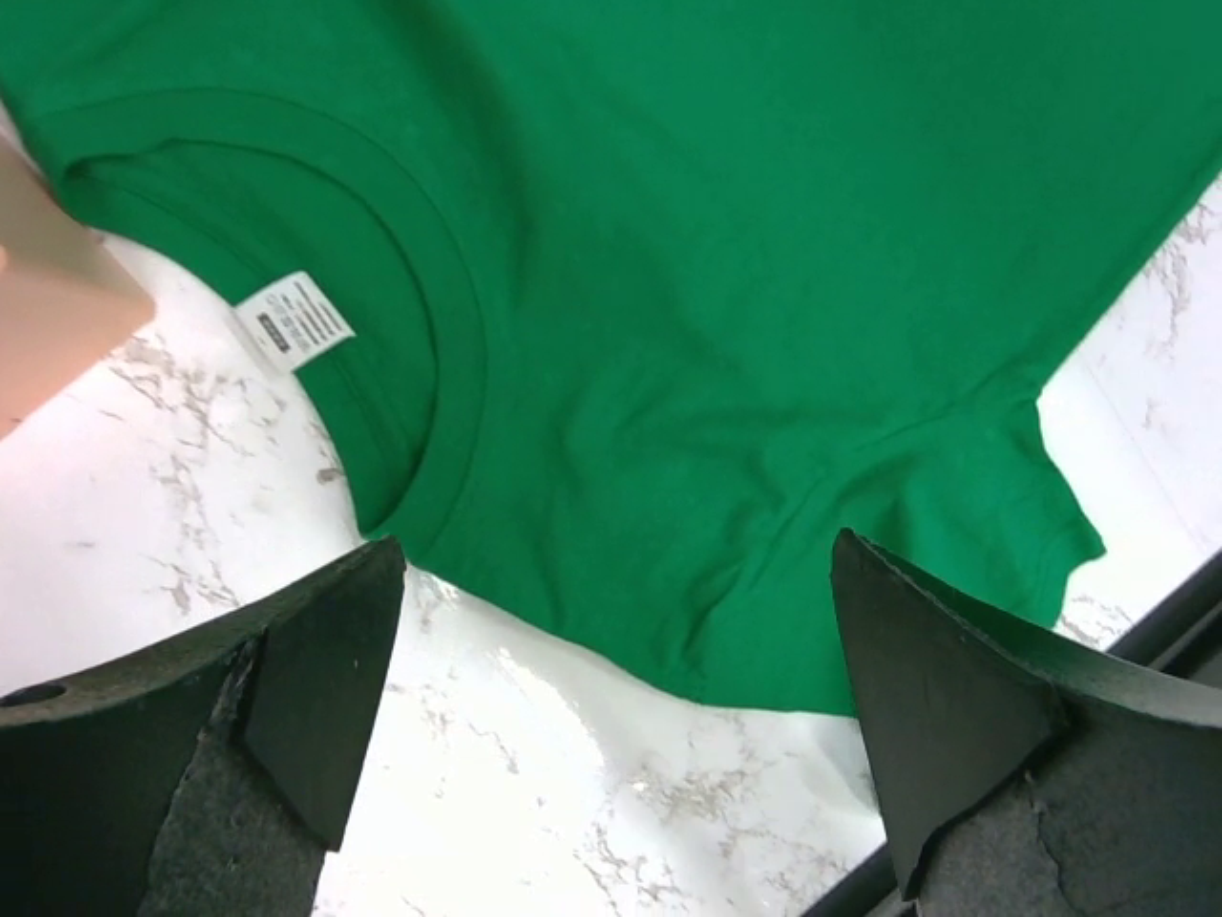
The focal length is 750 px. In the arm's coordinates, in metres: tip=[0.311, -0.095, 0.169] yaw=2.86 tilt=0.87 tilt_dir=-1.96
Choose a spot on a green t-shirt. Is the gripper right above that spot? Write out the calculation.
Green t-shirt: at (711, 285)
Going straight down, the gripper lands at: (570, 504)
Gap right in the picture ≈ 0.058 m
Gap up in the picture ≈ 0.090 m
Picture right, in the arm's axes = (cos(yaw), sin(yaw)) = (cos(2.86), sin(2.86)) = (-0.961, 0.278)
Picture up, in the arm's axes = (-sin(yaw), cos(yaw)) = (-0.278, -0.961)
Move = gap right · picture right + gap up · picture up = 0.058 · (-0.961, 0.278) + 0.090 · (-0.278, -0.961) = (-0.081, -0.070) m
New position = tip + move = (0.311, -0.095) + (-0.081, -0.070) = (0.230, -0.165) m
Distance to move = √((-0.081)² + (-0.070)²) = 0.107 m
Lined up (within 0.02 m)? 0.107 ≥ 0.02, so no
